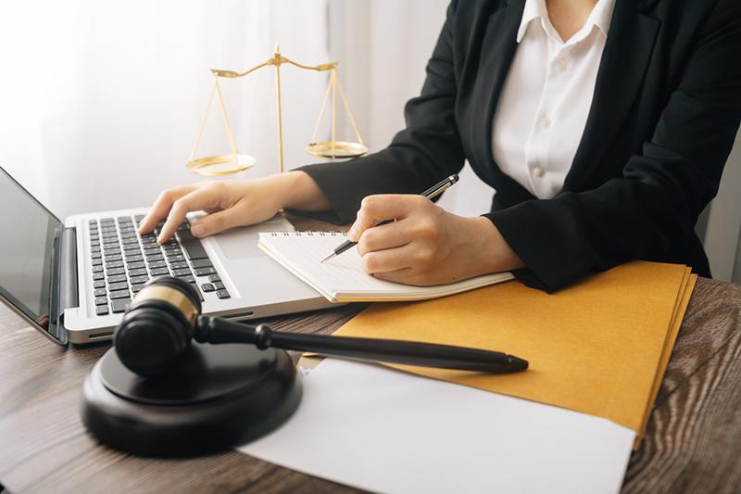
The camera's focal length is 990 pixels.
Prompt: If I drew a straight line from the laptop keyboard seen at <144, 261> to the spiral notebook seen at <349, 269>, how long would it be? Give it in cm.
Response: 16.7 centimeters

Prompt: how much further back is the pen seen at <426, 194> compared to the yellow folder seen at <558, 336>
Give it in cm.
Response: 12.9 centimeters

Prompt: Taking depth into account, what's the distance between the yellow folder seen at <558, 336> and the sound block seen at <192, 401>? Give it in cm.
Response: 26.1 centimeters

Prompt: please estimate depth for the spiral notebook seen at <349, 269>
Give it in cm.
Response: 77.6 centimeters

Prompt: Which one is less deep in the scene, the laptop keyboard seen at <144, 261> or the brass balance scale seen at <310, 148>?
Response: the laptop keyboard

Prompt: Tell me if the sound block seen at <192, 401> is nearer to the camera than 110 centimeters. (yes/no)
Response: yes

Prompt: If I drew a straight line from the pen seen at <426, 194> to the brass balance scale seen at <310, 148>, how long would it be? Give it in cm.
Response: 35.5 centimeters

Prompt: What's the z-distance of pixel <299, 285> from the camera? Give it in cm.
Response: 75.8 centimeters

